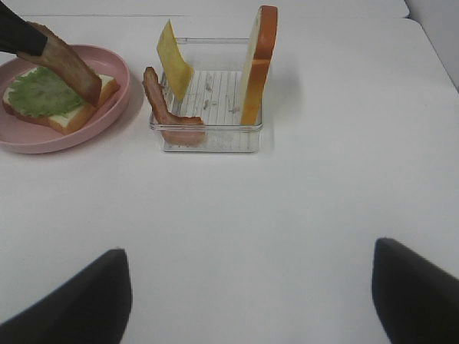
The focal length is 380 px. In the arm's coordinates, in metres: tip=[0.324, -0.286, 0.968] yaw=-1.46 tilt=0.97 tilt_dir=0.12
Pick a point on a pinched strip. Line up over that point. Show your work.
Pinched strip: at (58, 57)
Where the gripper would land: below the picture
Gap right in the picture ≈ -0.210 m
Gap up in the picture ≈ 0.318 m
Picture right, in the arm's axes = (cos(yaw), sin(yaw)) = (cos(-1.46), sin(-1.46)) = (0.111, -0.994)
Picture up, in the arm's axes = (-sin(yaw), cos(yaw)) = (0.994, 0.111)
Move = gap right × picture right + gap up × picture up = -0.210 × (0.111, -0.994) + 0.318 × (0.994, 0.111) = (0.293, 0.244) m
Goal = tip + move = (0.324, -0.286) + (0.293, 0.244) = (0.617, -0.042) m
Distance to move = √(0.293² + 0.244²) = 0.381 m
Lined up to begin with (within 0.02 m)? 0.381 ≥ 0.02, so no
